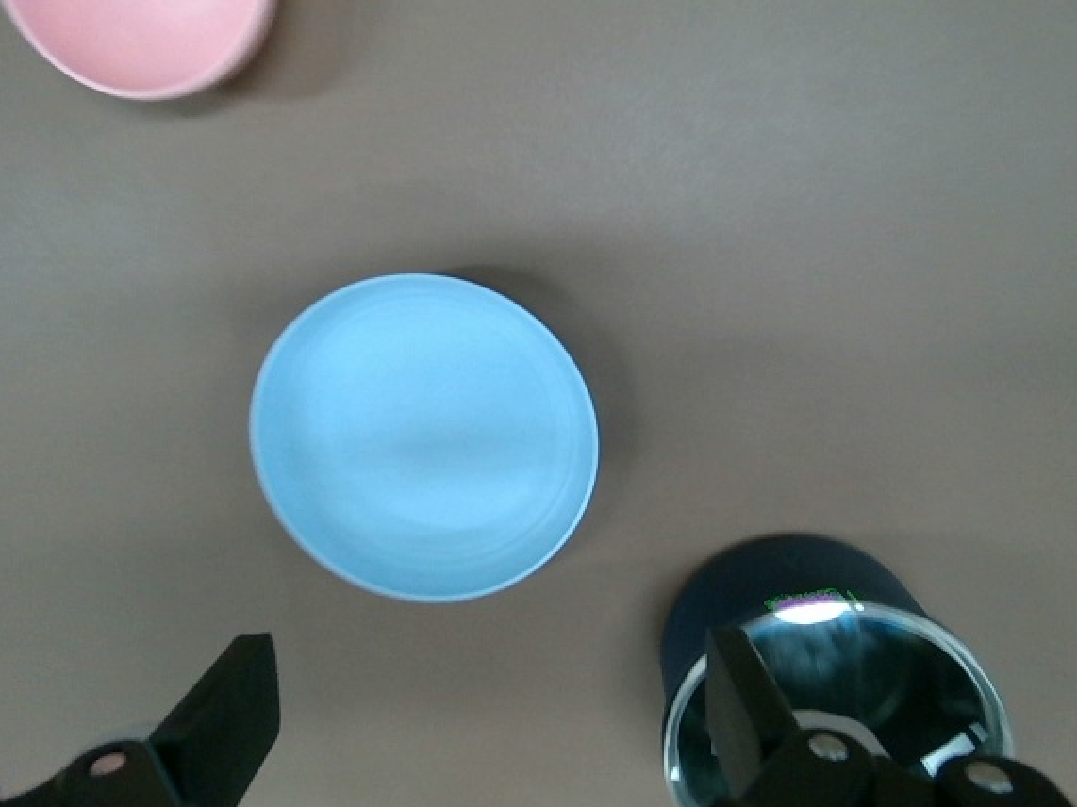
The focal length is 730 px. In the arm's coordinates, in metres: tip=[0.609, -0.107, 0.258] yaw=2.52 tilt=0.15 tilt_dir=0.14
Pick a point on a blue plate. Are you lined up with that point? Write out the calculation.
Blue plate: at (425, 430)
Where the gripper would land: (567, 383)
Gap right in the image ≈ -0.086 m
Gap up in the image ≈ -0.032 m
Image right, in the arm's axes = (cos(yaw), sin(yaw)) = (cos(2.52), sin(2.52)) = (-0.813, 0.582)
Image up, in the arm's axes = (-sin(yaw), cos(yaw)) = (-0.582, -0.813)
Move = gap right · image right + gap up · image up = -0.086 · (-0.813, 0.582) + (-0.032) · (-0.582, -0.813) = (0.089, -0.024) m
Target = tip + move = (0.609, -0.107) + (0.089, -0.024) = (0.698, -0.131) m
Distance to move = √(0.089² + (-0.024)²) = 0.092 m
Lined up (within 0.02 m)? 0.092 ≥ 0.02, so no
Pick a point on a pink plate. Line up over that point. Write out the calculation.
Pink plate: at (144, 8)
Where the gripper would land: (567, 383)
Gap right in the image ≈ -0.226 m
Gap up in the image ≈ 0.204 m
Image right, in the arm's axes = (cos(yaw), sin(yaw)) = (cos(2.52), sin(2.52)) = (-0.813, 0.582)
Image up, in the arm's axes = (-sin(yaw), cos(yaw)) = (-0.582, -0.813)
Move = gap right · image right + gap up · image up = -0.226 · (-0.813, 0.582) + 0.204 · (-0.582, -0.813) = (0.065, -0.297) m
Target = tip + move = (0.609, -0.107) + (0.065, -0.297) = (0.674, -0.404) m
Distance to move = √(0.065² + (-0.297)²) = 0.304 m
Already lined up (within 0.02 m)? 0.304 ≥ 0.02, so no
